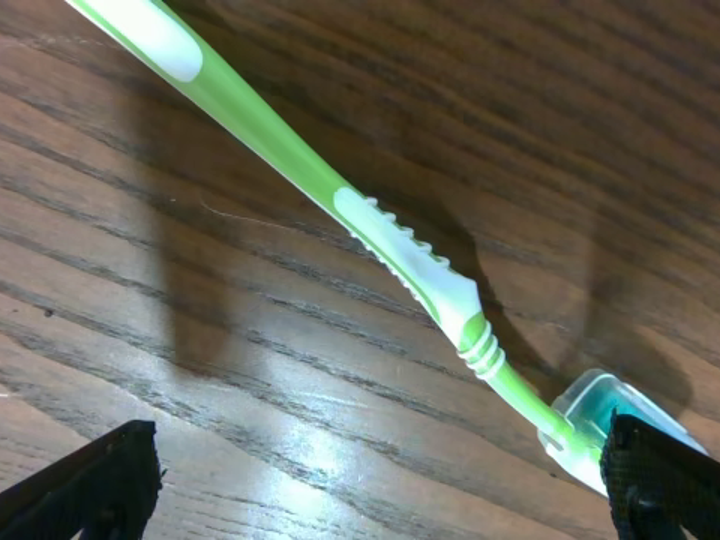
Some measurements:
Vertical gripper aim correction toward the green toothbrush at 143,23 (wrist cam) ... Up
TCP lateral offset to the green toothbrush at 143,23 ... Left by 4 centimeters
TCP to the green toothbrush at 143,23 along tool axis ... 2 centimeters
